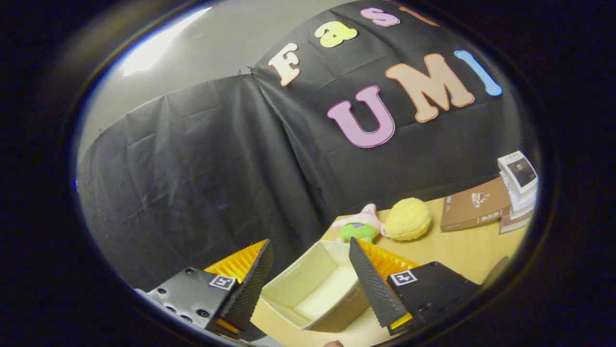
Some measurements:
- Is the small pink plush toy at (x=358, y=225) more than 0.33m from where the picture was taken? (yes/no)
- Yes.
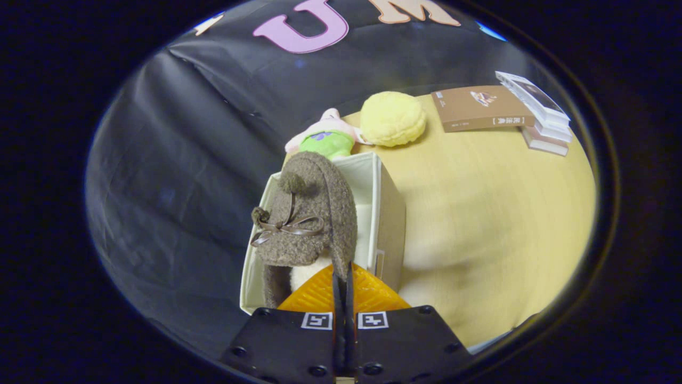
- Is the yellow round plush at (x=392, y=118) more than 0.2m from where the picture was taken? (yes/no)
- Yes.
